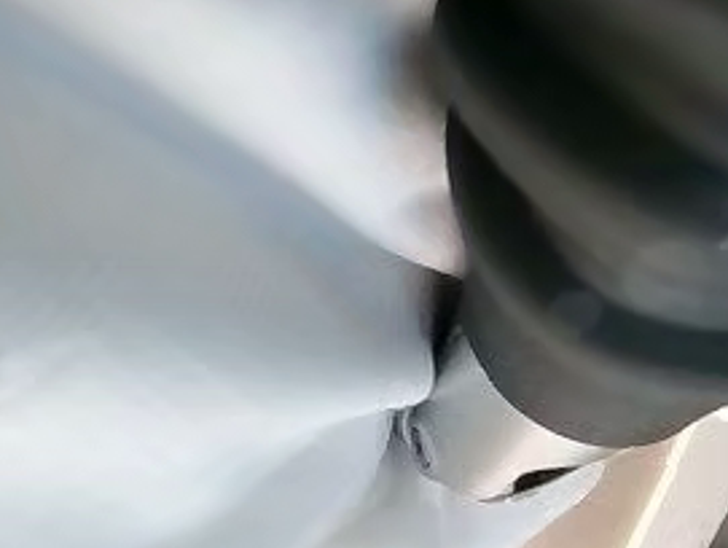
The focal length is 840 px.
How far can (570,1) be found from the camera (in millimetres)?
72

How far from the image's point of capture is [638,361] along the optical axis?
3.61 inches

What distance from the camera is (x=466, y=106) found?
81 millimetres

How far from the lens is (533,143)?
0.077 metres

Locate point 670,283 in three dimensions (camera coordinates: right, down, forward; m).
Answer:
(0.029, 0.001, 0.083)

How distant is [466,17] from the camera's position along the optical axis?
7.9cm

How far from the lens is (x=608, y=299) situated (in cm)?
8.8

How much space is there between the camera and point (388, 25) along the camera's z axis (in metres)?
0.093

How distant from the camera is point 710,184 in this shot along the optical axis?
0.243 ft

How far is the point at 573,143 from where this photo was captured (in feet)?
0.251
